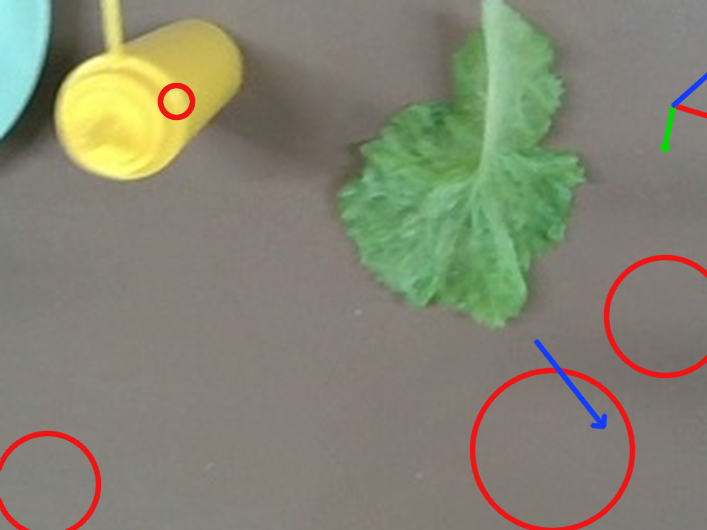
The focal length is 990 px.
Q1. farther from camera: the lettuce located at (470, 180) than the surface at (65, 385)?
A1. no

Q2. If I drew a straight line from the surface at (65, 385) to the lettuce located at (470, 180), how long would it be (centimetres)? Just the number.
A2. 25.9

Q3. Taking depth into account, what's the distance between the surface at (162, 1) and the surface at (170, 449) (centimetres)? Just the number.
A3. 25.2

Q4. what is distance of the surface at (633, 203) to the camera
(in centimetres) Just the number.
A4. 51.5

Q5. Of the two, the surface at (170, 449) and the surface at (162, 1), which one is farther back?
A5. surface at (170, 449)

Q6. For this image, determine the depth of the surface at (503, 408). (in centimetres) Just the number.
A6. 55.8

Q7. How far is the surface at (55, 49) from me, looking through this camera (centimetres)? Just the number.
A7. 50.9

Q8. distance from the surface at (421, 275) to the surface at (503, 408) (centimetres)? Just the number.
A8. 9.4

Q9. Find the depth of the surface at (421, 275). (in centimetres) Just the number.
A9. 52.9

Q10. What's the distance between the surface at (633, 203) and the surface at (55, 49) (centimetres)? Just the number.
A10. 30.9

